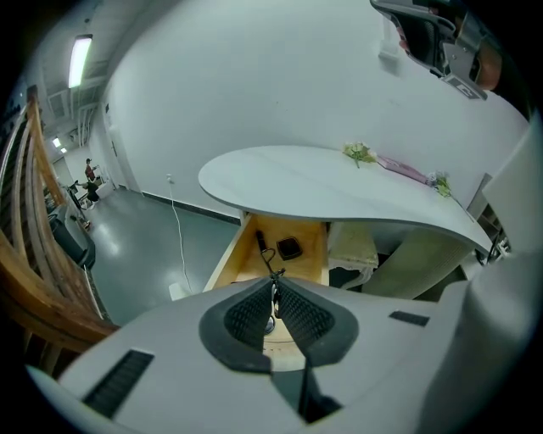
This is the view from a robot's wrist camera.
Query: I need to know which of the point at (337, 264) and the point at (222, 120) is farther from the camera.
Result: The point at (222, 120)
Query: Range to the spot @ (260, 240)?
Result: 40.4 cm
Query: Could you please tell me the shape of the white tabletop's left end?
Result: Rounded and curved
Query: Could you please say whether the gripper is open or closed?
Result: It looks partly open
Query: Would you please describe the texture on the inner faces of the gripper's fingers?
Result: The inner faces of the black fingers have a fine, ridged, grid-like texture.
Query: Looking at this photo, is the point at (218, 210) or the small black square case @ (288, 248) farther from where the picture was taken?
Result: The point at (218, 210)
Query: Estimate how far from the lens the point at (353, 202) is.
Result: 19.5 cm
